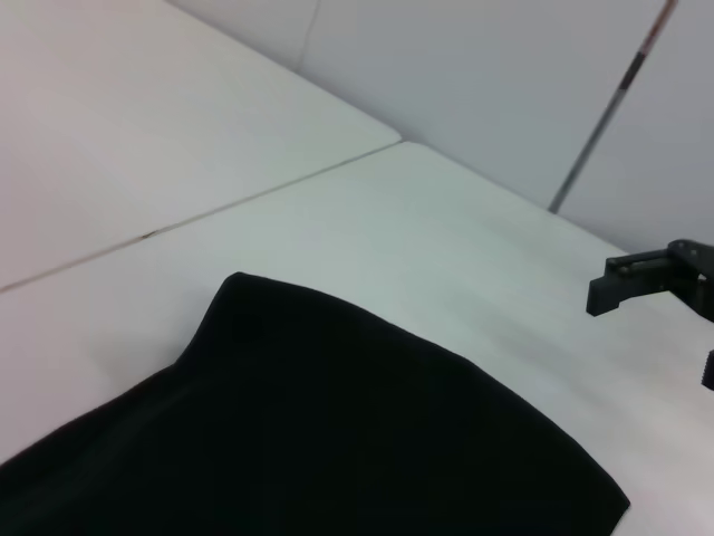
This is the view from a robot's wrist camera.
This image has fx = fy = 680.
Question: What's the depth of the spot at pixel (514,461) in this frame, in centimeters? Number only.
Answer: 36.9

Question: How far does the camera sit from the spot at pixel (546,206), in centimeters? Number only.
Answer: 82.5

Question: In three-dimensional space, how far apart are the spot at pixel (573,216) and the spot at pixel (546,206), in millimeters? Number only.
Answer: 34

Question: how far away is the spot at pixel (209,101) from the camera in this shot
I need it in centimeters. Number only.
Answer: 72.2

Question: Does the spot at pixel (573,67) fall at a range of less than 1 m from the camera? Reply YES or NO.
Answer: YES

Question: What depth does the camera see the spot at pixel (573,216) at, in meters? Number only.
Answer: 0.815

